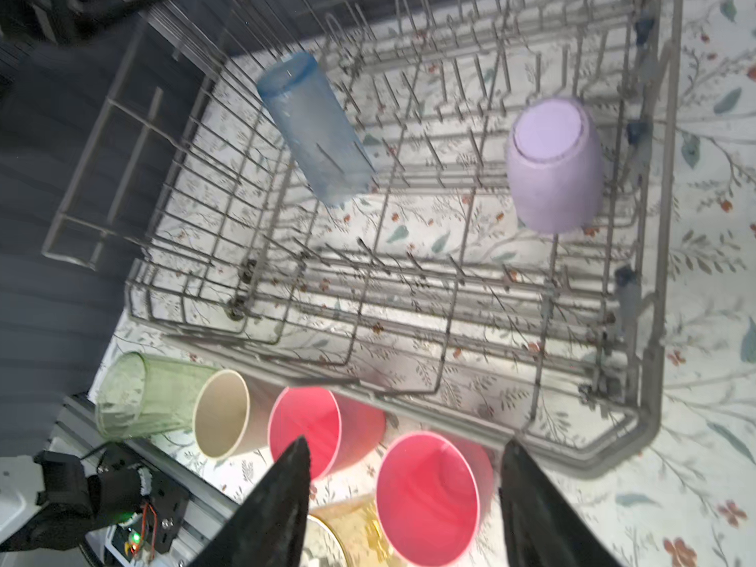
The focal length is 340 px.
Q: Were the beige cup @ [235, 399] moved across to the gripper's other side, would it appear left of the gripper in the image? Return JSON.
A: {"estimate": "no"}
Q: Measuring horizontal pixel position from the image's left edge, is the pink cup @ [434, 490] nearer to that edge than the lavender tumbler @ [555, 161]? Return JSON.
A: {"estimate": "yes"}
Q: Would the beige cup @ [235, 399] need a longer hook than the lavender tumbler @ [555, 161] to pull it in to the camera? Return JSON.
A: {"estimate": "yes"}
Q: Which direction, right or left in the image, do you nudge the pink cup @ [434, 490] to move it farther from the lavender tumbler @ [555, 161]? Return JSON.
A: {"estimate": "left"}
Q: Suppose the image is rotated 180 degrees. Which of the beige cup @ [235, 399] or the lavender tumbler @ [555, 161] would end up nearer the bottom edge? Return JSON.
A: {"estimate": "the lavender tumbler"}
